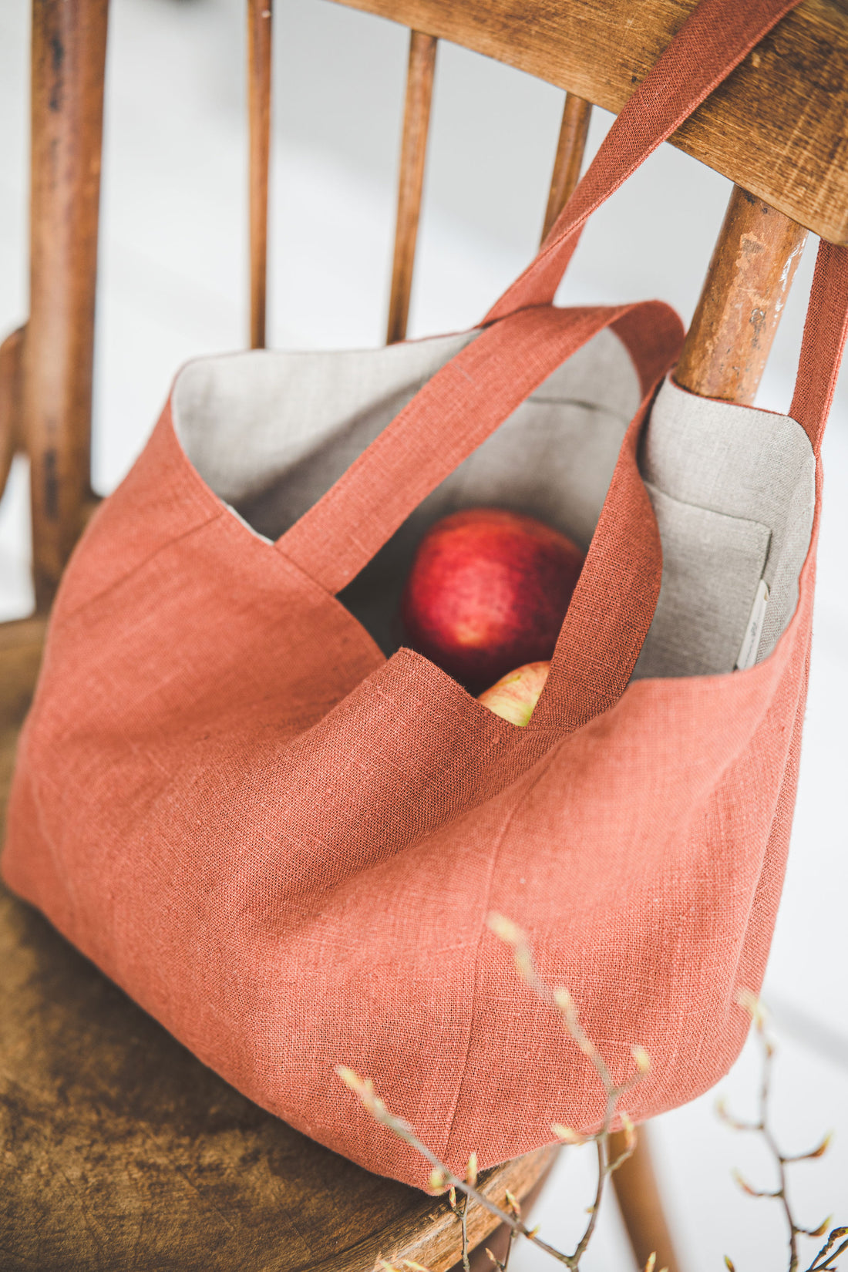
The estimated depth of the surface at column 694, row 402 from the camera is 0.449 m.
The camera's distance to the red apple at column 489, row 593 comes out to 0.507 m.
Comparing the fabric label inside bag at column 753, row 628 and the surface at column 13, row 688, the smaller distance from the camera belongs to the fabric label inside bag at column 753, row 628.
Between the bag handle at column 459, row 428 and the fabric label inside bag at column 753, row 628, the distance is 0.141 m.
